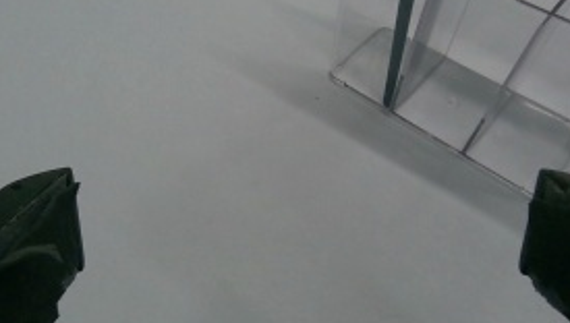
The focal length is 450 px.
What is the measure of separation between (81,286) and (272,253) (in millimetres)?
83

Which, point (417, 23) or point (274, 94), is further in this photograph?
point (274, 94)

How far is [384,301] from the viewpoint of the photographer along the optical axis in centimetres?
18.9

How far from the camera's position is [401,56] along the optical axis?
217mm

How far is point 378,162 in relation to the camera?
227 millimetres

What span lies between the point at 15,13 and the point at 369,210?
0.846 ft

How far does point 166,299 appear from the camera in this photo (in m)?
0.185

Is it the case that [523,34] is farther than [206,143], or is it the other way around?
[206,143]

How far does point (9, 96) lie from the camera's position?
244mm

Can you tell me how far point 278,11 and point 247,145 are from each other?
0.108 metres

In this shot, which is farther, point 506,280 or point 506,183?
point 506,183

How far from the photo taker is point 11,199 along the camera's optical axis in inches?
2.78

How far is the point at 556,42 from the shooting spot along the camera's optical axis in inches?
6.51

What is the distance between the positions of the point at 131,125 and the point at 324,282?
0.420 feet

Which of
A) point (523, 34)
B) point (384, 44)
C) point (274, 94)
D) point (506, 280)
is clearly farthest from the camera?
point (274, 94)

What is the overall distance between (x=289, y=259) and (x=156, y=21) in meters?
0.178

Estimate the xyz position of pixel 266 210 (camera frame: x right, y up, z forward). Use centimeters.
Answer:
(-0.9, -2.3, 21.0)

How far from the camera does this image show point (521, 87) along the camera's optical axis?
0.188 metres

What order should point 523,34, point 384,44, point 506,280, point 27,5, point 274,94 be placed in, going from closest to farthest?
point 523,34 → point 506,280 → point 384,44 → point 274,94 → point 27,5

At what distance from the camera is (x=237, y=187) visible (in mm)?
216

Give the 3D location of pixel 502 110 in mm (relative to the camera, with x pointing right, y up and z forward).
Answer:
(98, 23, 211)

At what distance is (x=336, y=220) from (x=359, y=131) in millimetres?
54

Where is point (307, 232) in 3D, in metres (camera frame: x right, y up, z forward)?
(0.010, -0.032, 0.204)
